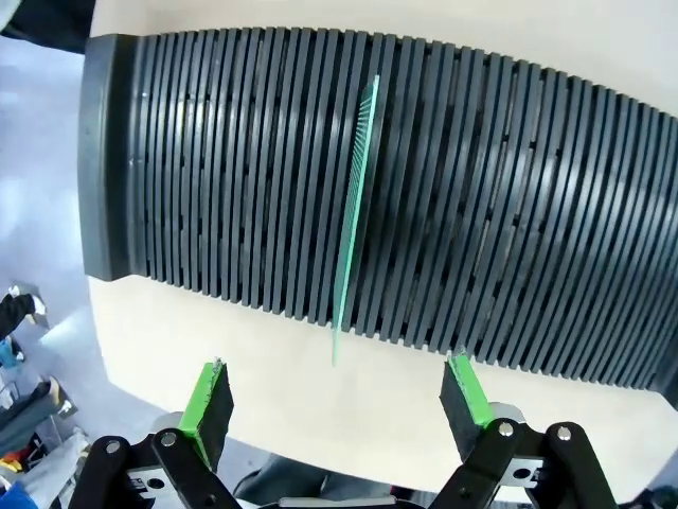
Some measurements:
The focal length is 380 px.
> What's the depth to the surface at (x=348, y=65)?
7.6 in
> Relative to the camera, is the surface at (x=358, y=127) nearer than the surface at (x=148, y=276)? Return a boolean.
true
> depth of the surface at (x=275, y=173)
8.7 in
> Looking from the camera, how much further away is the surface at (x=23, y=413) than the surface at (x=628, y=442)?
56.5 in
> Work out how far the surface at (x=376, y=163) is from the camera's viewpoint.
8.2 in
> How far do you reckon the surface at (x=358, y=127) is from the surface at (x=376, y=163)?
0.9 in
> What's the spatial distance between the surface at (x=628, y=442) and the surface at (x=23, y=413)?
108.2 in
